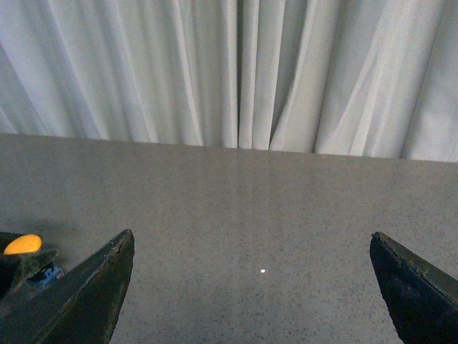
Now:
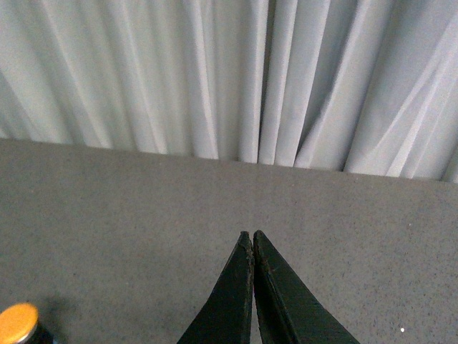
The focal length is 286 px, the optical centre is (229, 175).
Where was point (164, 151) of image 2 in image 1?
[156, 141]
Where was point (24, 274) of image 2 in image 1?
[32, 229]
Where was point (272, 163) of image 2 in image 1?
[250, 147]
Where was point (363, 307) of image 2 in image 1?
[314, 248]
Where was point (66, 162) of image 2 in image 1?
[69, 150]
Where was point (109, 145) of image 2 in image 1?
[107, 137]
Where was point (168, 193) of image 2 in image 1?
[157, 171]
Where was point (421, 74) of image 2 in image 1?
[364, 61]
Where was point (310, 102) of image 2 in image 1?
[278, 90]
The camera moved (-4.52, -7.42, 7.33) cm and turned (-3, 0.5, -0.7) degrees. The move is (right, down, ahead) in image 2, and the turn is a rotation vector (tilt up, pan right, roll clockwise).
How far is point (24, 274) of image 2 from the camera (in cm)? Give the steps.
Match in image 1: (32, 229)
Lens distortion: small
Corrected for the turn = (32, 229) rotated by (3, -0.5, 0.7) degrees = (29, 211)
Parallax in y = 211 - 274 = -63 px
Pixels from centre = 211 - 175 = 36 px
Depth = (focal length * move down - pixels from centre * move ahead) / parallax = (286 * (-7.42) - 36 * 7.33) / (-63) = (-2122.12 - 263.88) / (-63) = -2386 / (-63) = 37.9 cm
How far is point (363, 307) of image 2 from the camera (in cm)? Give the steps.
Match in image 1: (314, 248)
Lens distortion: small
Corrected for the turn = (314, 248) rotated by (3, -0.5, 0.7) degrees = (310, 233)
Parallax in y = 233 - 307 = -74 px
Pixels from centre = 233 - 175 = 58 px
Depth = (focal length * move down - pixels from centre * move ahead) / parallax = (286 * (-7.42) - 58 * 7.33) / (-74) = (-2122.12 - 425.14) / (-74) = -2547.26 / (-74) = 34.4 cm
